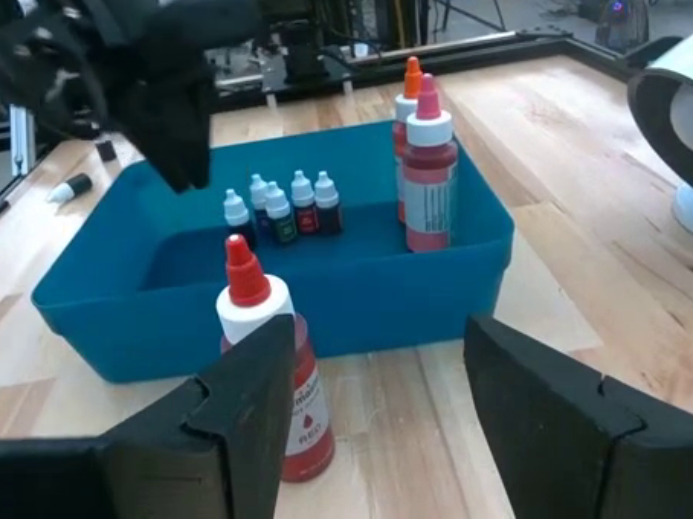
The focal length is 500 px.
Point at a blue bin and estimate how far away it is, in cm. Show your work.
Location: (367, 289)
Edges: (36, 285), (508, 218)
Apparent span = √((508 - 36)² + (285 - 218)²) = 477 px
Actual span ≈ 24.9 cm
Depth = focal length × actual span / apparent span = 500 × 24.9 / 477 = 26.1 cm
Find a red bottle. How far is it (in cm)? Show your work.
Location: (431, 151)
Edges: (403, 163), (455, 163)
Apparent span = 455 - 403 = 52 px
Actual span ≈ 3.2 cm
Depth = focal length × actual span / apparent span = 500 × 3.2 / 52 = 30.8 cm
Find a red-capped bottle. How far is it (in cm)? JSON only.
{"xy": [255, 298], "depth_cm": 17.1}
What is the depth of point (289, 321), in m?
0.102
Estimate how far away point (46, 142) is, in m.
0.688
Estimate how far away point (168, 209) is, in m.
0.413
